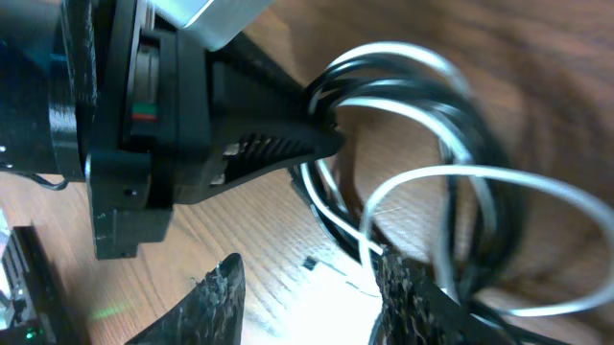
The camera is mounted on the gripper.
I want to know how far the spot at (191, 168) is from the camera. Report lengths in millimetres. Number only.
86

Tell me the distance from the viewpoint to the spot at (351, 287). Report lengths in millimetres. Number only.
181

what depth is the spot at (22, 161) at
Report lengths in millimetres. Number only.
88

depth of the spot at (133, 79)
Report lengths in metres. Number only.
0.086

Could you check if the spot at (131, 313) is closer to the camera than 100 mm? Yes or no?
No

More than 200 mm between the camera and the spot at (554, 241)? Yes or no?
No

